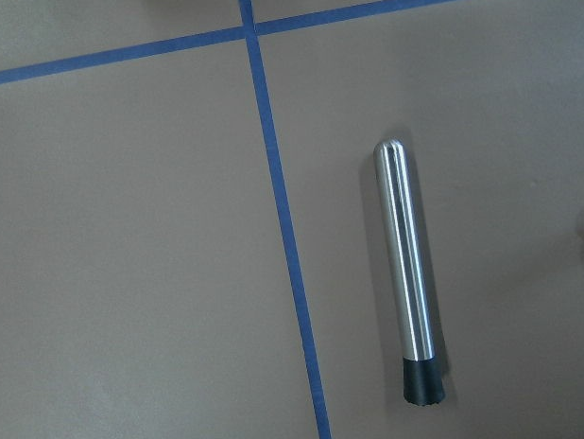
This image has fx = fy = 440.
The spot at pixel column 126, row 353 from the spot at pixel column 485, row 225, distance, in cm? I get 31.4 cm.
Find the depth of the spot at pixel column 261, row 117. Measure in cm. Roughly 35.3 cm from the viewpoint.
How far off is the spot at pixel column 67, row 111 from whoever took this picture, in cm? Close to 34.9 cm.
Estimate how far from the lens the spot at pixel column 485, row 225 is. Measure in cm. The camera is 36.1 cm from the spot at pixel column 485, row 225.
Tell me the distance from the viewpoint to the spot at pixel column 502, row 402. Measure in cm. The spot at pixel column 502, row 402 sits about 37.1 cm away.
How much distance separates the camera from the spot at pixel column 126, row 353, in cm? Roughly 36.2 cm from the viewpoint.
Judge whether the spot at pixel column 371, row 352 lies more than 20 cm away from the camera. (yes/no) Yes
